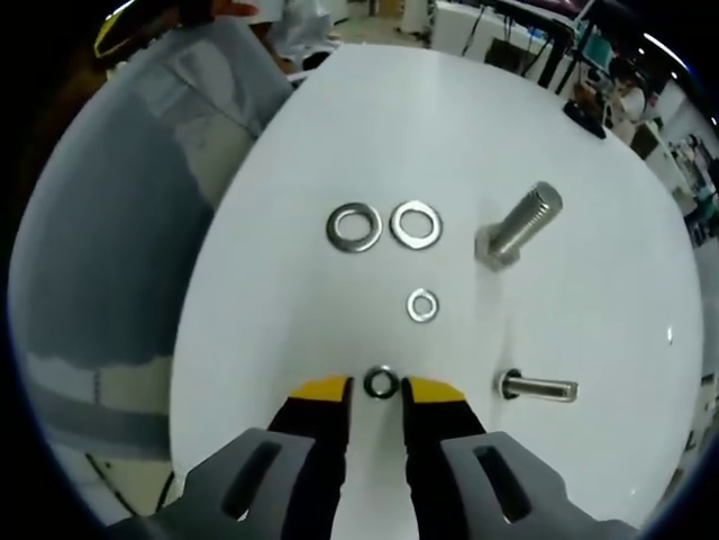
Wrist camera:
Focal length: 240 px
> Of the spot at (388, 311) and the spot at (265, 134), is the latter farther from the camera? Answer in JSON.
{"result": true}
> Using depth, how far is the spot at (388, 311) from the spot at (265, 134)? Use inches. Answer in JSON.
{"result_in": 8.0}
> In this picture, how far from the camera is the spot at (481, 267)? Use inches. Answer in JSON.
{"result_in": 5.5}
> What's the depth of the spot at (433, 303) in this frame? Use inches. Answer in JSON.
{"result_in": 5.3}
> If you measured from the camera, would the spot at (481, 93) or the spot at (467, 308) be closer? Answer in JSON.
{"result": "spot at (467, 308)"}
